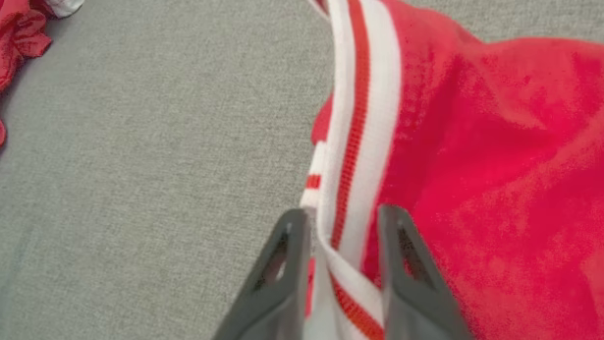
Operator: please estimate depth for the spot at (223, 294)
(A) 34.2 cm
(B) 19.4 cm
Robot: B
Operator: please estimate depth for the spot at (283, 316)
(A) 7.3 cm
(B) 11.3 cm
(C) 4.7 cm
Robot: A
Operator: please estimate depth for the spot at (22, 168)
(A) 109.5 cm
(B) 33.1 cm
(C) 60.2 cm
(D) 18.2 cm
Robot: B
